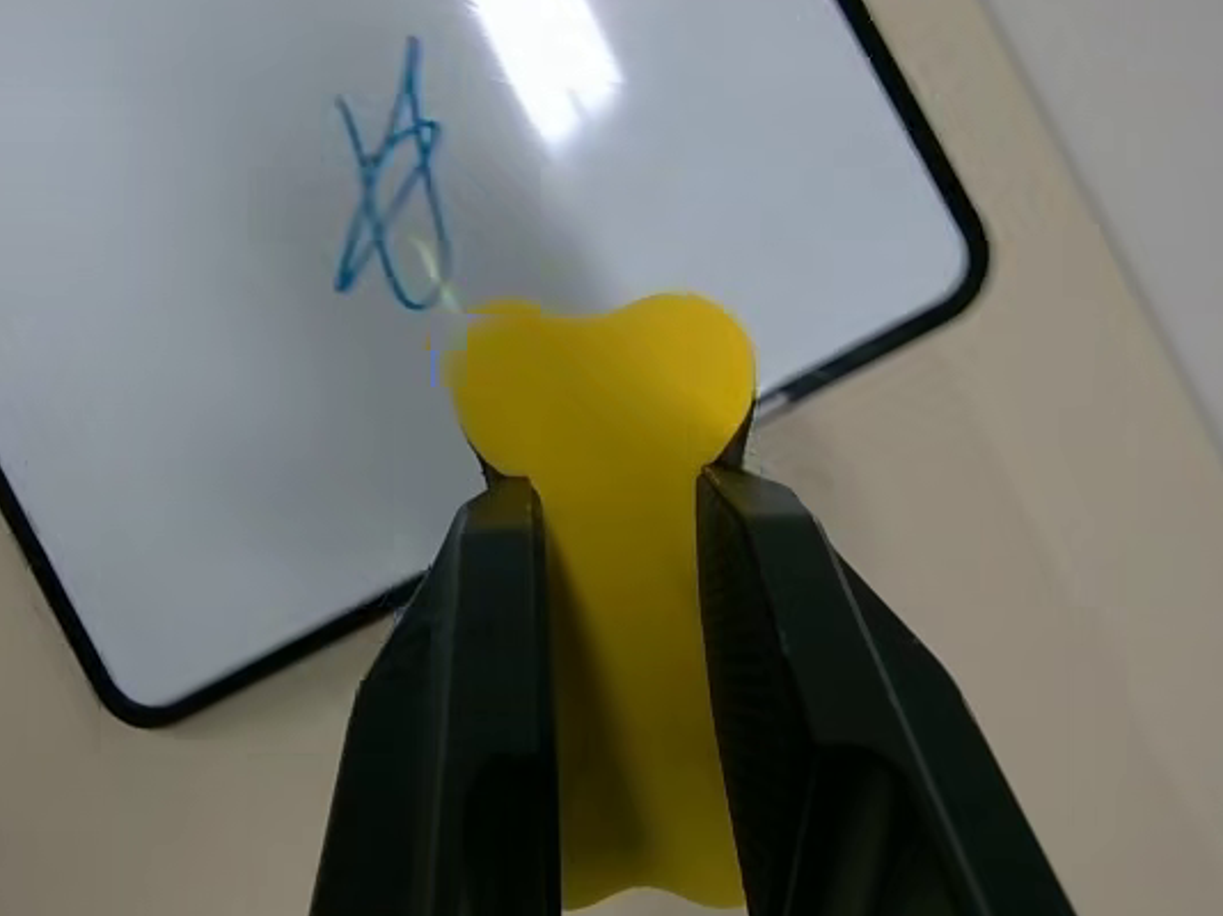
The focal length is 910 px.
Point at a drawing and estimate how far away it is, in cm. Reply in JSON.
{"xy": [390, 209], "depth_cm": 20.3}
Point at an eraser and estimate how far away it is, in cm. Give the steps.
Location: (605, 390)
Endpoints: (598, 314), (598, 901)
Size in the image = 901 - 314 = 587 px
Physical size ≈ 6.1 cm
Distance from the camera = focal length · physical size / size in the image = 910 · 6.1 / 587 = 9.5 cm
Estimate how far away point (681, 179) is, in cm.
20.2
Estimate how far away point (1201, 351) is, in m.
0.210
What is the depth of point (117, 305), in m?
0.205
